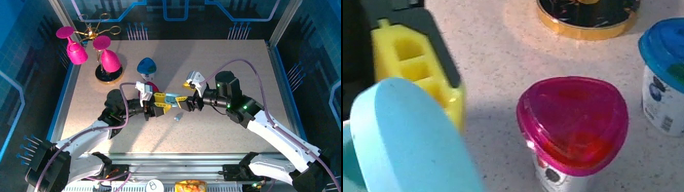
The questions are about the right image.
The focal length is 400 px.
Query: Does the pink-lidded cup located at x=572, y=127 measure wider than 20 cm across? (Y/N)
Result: N.
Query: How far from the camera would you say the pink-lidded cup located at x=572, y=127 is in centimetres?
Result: 33.5
